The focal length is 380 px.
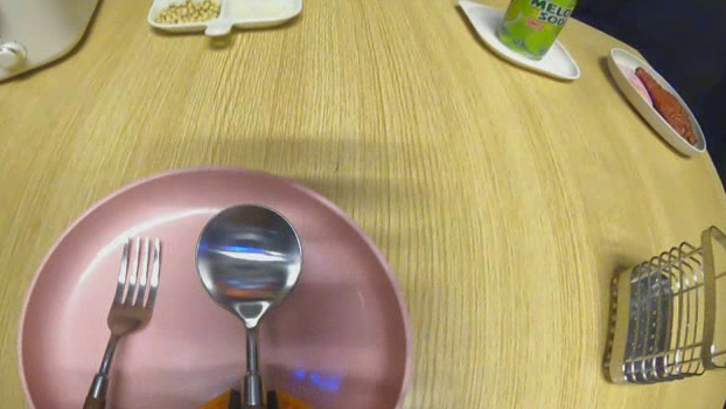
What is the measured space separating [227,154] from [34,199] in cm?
15.4

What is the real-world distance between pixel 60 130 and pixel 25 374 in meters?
0.23

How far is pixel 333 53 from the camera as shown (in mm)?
341

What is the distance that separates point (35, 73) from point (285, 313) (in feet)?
1.27

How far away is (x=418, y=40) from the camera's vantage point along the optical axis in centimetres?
38.0

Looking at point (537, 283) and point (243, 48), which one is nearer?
point (537, 283)

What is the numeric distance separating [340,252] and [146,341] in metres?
0.12

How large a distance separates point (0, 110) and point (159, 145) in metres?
0.21

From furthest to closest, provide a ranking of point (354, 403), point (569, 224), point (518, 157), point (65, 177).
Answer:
1. point (518, 157)
2. point (569, 224)
3. point (65, 177)
4. point (354, 403)

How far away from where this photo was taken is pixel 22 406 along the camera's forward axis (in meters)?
0.13

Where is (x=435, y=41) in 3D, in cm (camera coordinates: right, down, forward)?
(9.2, -20.4, 38.6)

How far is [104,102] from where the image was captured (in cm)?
26.4

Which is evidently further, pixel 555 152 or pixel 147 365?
pixel 555 152

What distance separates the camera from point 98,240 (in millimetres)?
181

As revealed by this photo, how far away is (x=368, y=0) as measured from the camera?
1.378 feet

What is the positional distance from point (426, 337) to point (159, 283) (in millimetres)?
161

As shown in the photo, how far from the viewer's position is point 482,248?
0.25 metres

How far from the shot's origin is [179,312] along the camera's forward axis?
18.4 cm

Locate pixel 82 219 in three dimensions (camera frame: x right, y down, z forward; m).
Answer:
(-0.153, 0.006, 0.170)

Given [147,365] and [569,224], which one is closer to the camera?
[147,365]

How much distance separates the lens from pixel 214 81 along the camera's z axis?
0.29 meters

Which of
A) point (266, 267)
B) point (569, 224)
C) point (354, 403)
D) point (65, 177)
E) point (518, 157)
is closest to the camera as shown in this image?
point (266, 267)

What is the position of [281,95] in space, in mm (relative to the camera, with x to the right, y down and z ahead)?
(-61, -103, 297)
